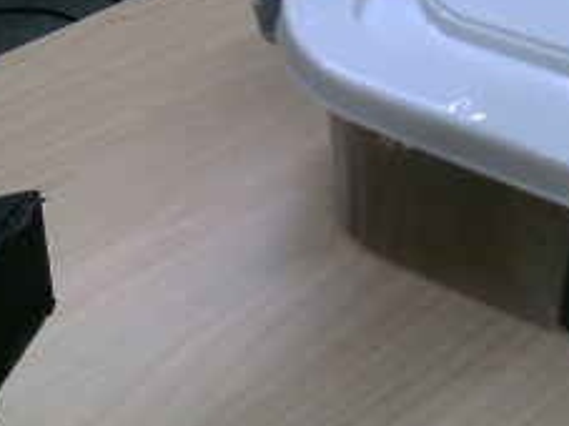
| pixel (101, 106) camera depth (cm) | 31.8 |
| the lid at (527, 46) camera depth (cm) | 15.6 |
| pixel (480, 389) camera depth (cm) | 23.6 |
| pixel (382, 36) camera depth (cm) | 16.5 |
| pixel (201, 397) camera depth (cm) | 23.7 |
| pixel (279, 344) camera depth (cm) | 24.7 |
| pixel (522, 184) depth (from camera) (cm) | 14.9 |
